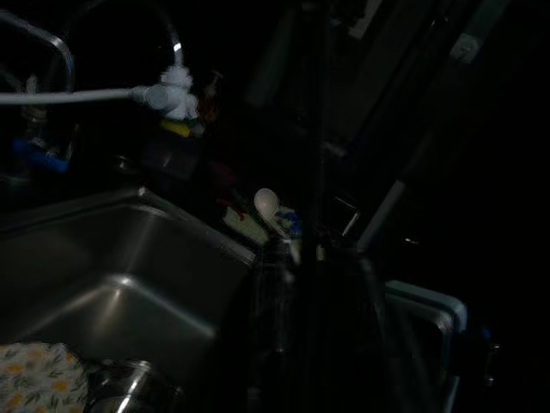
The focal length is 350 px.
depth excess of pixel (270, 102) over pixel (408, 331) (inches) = 28
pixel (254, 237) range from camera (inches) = 27
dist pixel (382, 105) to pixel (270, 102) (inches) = 10
